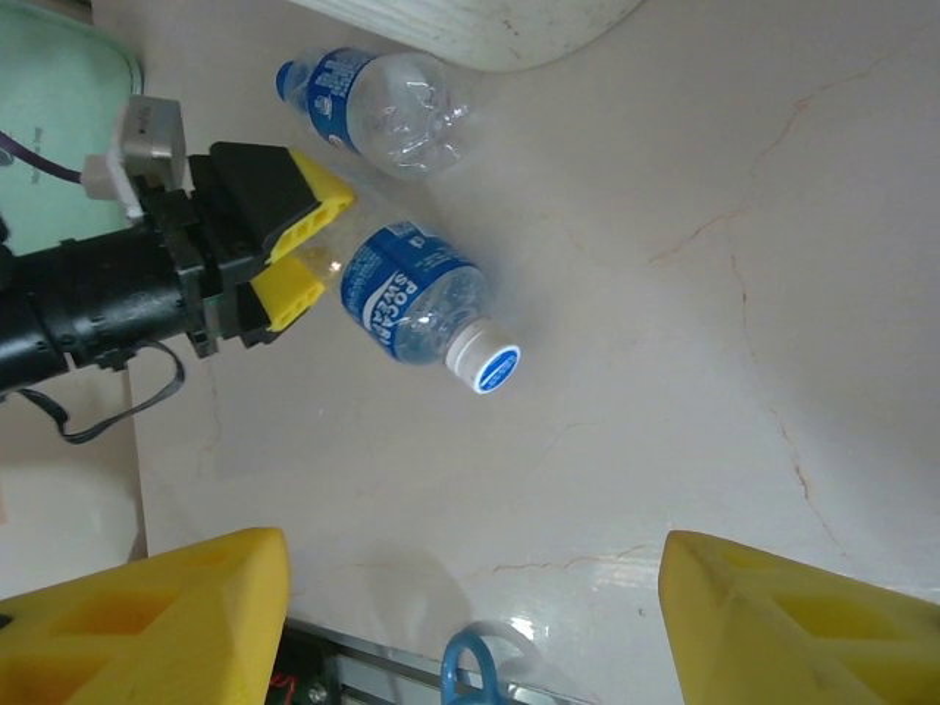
Quick one: the bottle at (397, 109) relative to the gripper fingertips, in millimetres, axes x right, y down, z forward?
=> (-36, -155, 194)
